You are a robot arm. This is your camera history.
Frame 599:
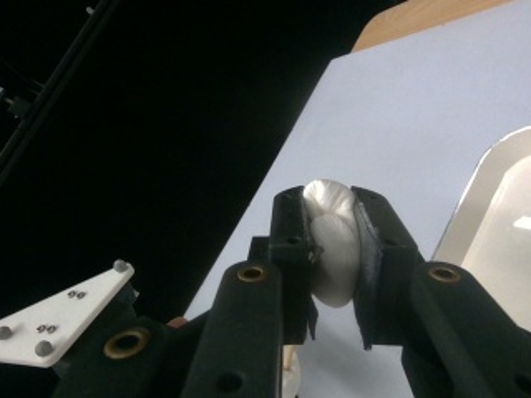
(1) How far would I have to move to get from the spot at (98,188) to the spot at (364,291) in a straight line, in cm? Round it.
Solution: 104 cm
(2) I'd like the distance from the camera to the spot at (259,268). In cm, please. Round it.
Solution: 7 cm
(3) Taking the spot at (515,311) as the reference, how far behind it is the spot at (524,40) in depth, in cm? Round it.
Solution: 8 cm
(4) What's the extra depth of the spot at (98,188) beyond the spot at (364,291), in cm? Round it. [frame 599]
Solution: 93 cm
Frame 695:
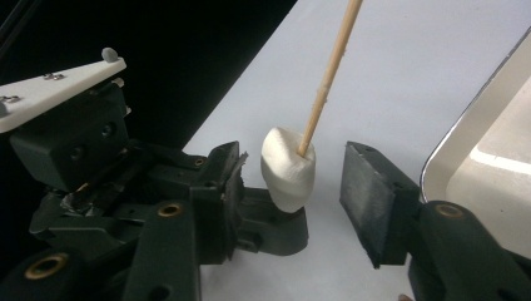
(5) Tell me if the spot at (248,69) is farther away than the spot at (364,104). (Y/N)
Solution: Y
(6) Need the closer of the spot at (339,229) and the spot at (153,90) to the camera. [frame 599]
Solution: the spot at (339,229)
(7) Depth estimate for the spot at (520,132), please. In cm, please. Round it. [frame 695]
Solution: 14 cm
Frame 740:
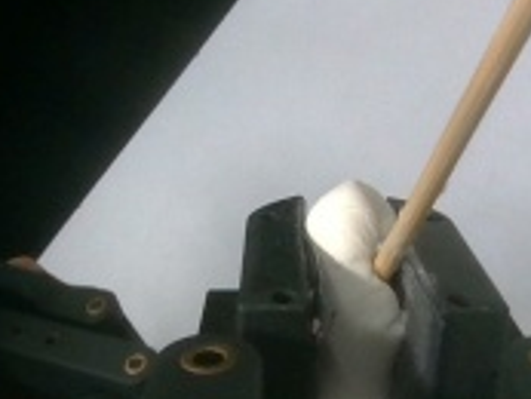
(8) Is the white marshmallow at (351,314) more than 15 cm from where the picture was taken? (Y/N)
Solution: N
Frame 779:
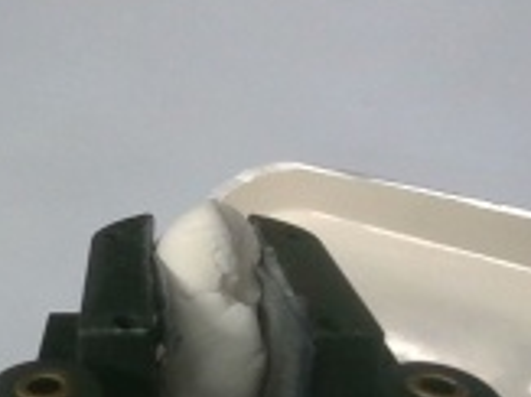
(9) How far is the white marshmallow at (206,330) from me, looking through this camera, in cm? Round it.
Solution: 9 cm
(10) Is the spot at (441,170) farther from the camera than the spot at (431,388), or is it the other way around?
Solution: the spot at (441,170)
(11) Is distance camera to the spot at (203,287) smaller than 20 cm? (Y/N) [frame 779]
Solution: Y
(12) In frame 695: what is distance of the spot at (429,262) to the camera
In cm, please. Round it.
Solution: 6 cm
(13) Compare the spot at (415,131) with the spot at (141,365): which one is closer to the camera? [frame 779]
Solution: the spot at (141,365)
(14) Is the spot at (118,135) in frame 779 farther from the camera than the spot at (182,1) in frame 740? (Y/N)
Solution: N
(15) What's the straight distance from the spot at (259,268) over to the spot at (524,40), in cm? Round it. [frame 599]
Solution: 30 cm
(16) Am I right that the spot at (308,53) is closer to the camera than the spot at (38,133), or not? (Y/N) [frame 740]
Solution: Y
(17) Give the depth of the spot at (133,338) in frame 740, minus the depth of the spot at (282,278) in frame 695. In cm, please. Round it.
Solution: -4 cm
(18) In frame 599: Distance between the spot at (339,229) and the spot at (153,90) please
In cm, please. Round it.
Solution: 104 cm
